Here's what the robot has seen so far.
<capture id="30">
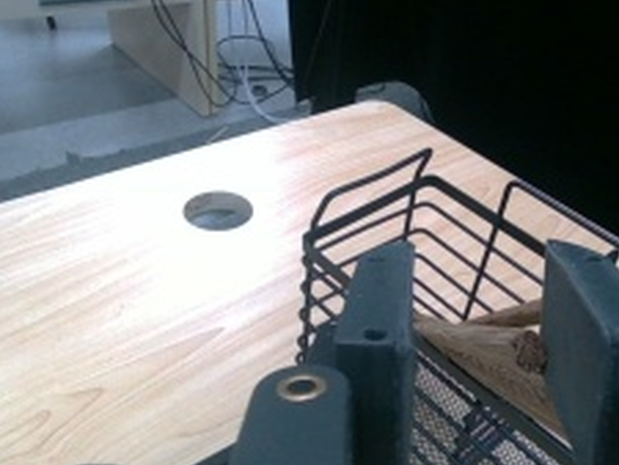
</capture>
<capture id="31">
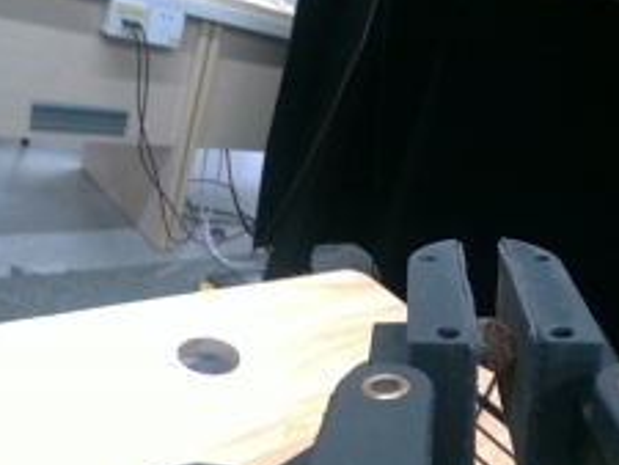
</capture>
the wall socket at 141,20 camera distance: 1.5 m.
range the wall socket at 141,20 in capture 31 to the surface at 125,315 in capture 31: 1.1 m.
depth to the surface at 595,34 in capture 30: 1.2 m.
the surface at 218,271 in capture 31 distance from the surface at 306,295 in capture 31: 1.2 m.
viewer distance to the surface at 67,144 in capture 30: 1.6 m.
